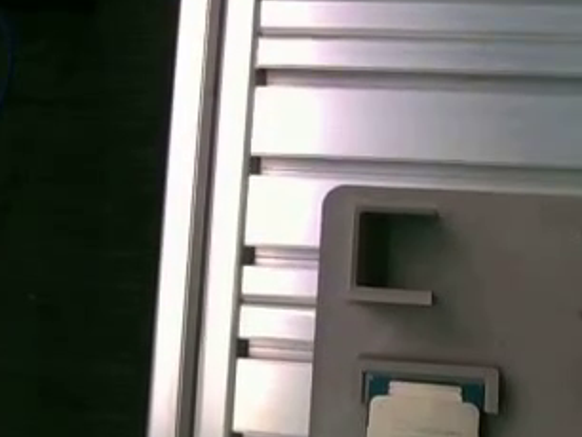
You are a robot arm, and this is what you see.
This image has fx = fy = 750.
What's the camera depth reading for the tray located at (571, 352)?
29.6 centimetres.
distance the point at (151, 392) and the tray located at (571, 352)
17.8 centimetres.
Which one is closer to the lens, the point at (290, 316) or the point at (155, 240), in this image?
The point at (290, 316).
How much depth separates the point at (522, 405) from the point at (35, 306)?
94.3 centimetres.
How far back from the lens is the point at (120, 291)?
121.1 centimetres.
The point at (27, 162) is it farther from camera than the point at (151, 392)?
Yes.
